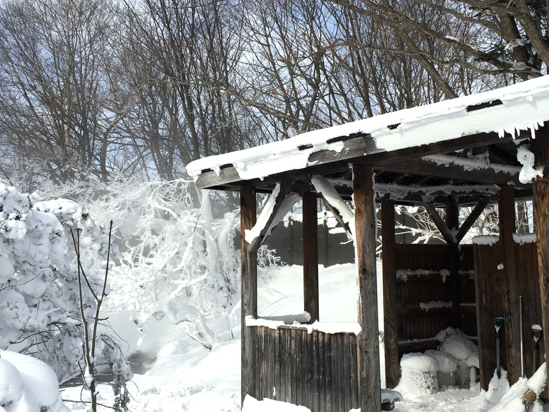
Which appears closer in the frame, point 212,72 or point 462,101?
point 462,101

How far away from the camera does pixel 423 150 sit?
4.50m

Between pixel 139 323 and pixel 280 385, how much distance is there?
728 cm

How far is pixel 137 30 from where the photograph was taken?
14.9 metres

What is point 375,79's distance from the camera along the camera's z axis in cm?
1220

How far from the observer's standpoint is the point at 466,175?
5958mm

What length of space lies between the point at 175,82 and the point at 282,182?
689 cm

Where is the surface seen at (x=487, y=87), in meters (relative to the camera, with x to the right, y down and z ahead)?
(4.76, -2.66, 12.86)

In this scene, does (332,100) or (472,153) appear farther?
(332,100)

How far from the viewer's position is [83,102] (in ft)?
60.6

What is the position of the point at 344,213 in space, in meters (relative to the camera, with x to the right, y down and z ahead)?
(0.66, 0.07, 5.44)

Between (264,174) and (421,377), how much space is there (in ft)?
11.8

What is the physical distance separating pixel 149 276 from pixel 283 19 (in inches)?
244

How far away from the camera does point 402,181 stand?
7.42 m

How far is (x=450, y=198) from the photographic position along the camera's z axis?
805 cm

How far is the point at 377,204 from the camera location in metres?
13.2

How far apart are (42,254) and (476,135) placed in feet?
10.4

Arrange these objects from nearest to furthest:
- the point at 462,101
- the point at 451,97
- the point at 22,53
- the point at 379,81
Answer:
the point at 462,101
the point at 451,97
the point at 379,81
the point at 22,53

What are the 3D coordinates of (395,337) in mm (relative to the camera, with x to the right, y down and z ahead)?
(1590, 1738, 7561)

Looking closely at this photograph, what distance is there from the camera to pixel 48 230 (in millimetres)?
4218

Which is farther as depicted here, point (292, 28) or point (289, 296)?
point (289, 296)

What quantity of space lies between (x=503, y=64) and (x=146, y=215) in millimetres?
7612

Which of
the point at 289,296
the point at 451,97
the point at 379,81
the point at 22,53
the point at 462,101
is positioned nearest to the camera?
the point at 462,101
